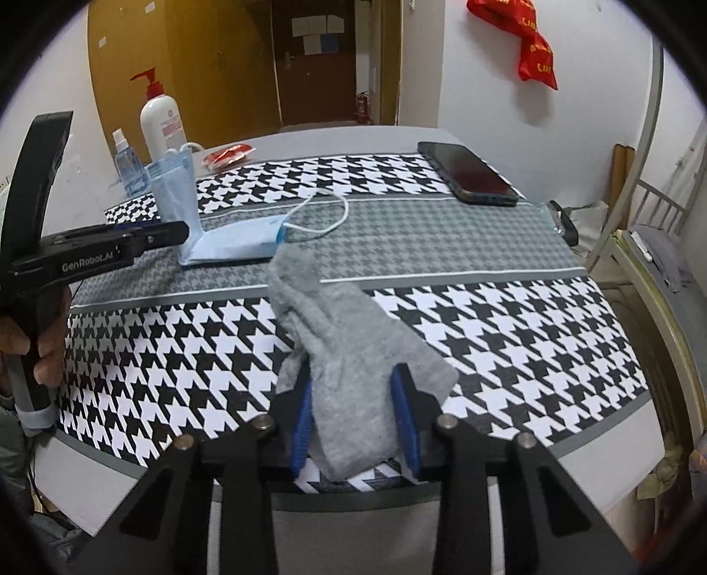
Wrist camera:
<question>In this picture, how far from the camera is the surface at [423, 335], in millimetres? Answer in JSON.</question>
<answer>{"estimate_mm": 150}</answer>
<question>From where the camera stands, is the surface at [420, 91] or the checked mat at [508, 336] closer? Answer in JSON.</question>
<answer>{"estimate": "checked mat at [508, 336]"}</answer>
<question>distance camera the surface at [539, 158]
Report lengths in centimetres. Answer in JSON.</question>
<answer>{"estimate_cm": 109.9}</answer>
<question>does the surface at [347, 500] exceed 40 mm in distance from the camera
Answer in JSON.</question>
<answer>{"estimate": true}</answer>
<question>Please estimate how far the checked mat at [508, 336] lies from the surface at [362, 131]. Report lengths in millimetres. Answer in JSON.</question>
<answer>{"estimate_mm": 421}</answer>
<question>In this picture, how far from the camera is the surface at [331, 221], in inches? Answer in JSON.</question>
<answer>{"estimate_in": 8.8}</answer>
